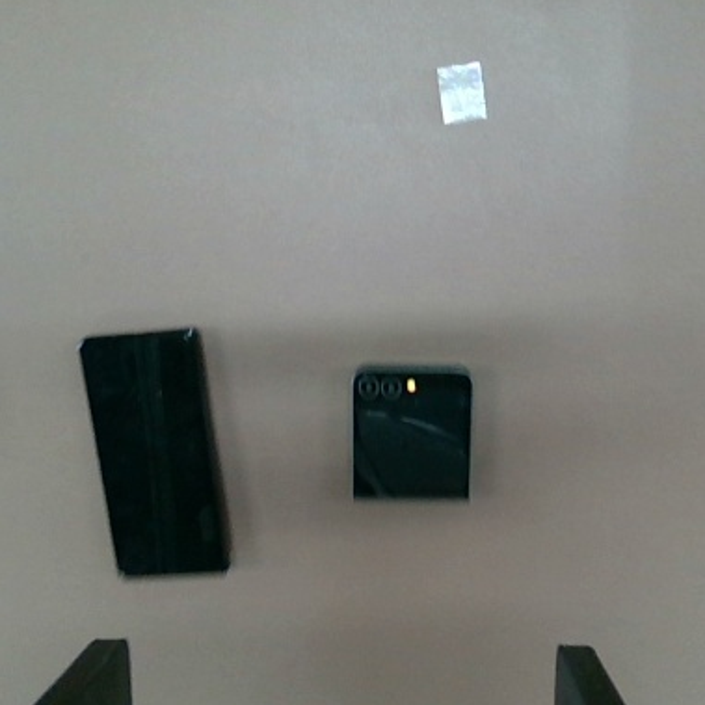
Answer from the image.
max dimension of the slim black phone at pixel x=144, y=378: 0.152 m
the slim black phone at pixel x=144, y=378 est. width: 0.072 m
the slim black phone at pixel x=144, y=378 depth: 0.428 m
